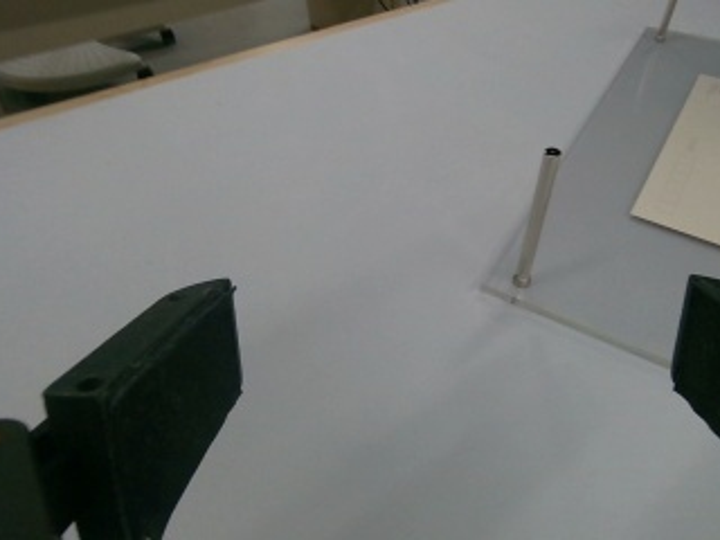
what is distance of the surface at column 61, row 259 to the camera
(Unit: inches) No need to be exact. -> 10 in
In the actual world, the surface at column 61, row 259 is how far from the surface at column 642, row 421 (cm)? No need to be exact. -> 27 cm
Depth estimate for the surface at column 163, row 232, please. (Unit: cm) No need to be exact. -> 26 cm
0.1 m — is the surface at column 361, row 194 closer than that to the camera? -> nope
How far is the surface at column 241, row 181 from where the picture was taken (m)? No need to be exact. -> 0.29 m
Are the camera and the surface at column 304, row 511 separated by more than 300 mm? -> nope
